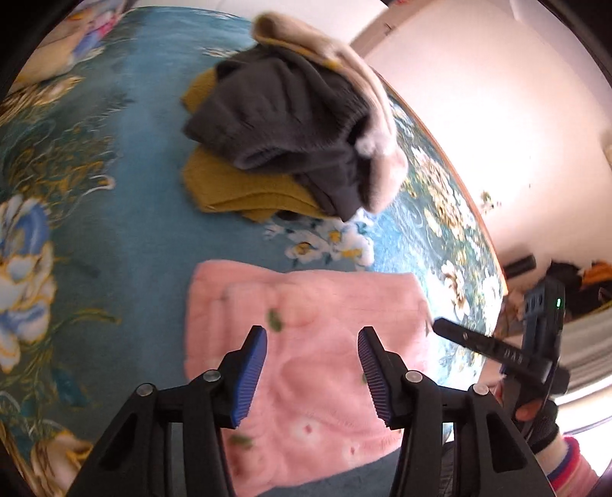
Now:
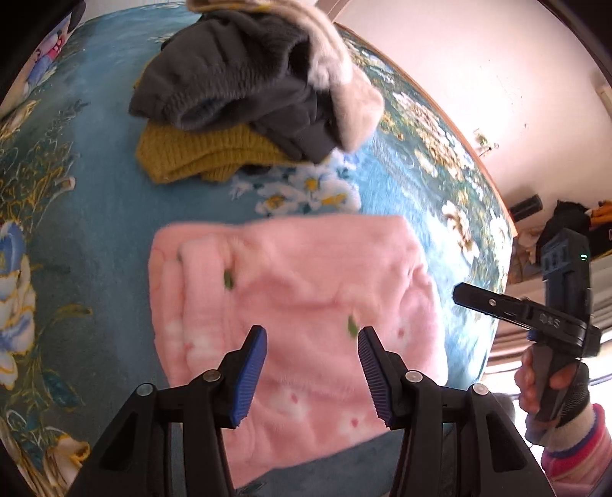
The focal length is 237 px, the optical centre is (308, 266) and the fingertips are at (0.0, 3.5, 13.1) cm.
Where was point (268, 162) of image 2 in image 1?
[304, 212]
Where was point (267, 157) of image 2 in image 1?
[304, 208]
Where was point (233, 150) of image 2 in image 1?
[276, 195]
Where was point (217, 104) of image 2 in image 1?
[275, 151]
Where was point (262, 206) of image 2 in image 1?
[291, 250]
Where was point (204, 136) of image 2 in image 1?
[252, 176]
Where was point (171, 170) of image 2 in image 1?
[218, 202]
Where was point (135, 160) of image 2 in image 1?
[180, 179]
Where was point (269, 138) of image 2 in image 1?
[308, 190]
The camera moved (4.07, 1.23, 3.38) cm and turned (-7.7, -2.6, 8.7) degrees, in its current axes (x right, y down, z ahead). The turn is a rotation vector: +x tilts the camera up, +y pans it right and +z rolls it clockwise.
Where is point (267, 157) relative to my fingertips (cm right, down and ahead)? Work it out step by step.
Match in image 1: (304, 208)
Lens distortion: too large to triangulate
Estimated depth ≈ 23.6 cm
Right of the camera ≈ -4.5 cm
Down from the camera ≈ -11.8 cm
Offset = (right, down, depth) − fingertips = (-4.5, -11.8, 23.6) − (0.0, 3.5, 13.1) = (-4.5, -15.3, 10.5) cm
Would the fingertips close on that exact spot? no
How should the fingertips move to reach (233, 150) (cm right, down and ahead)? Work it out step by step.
Match in image 1: (276, 195)
Lens distortion: too large to triangulate
Estimated depth ≈ 21.7 cm
Right of the camera ≈ -7.8 cm
Down from the camera ≈ -12.1 cm
Offset = (right, down, depth) − fingertips = (-7.8, -12.1, 21.7) − (0.0, 3.5, 13.1) = (-7.8, -15.6, 8.6) cm
Would the fingertips close on that exact spot? no
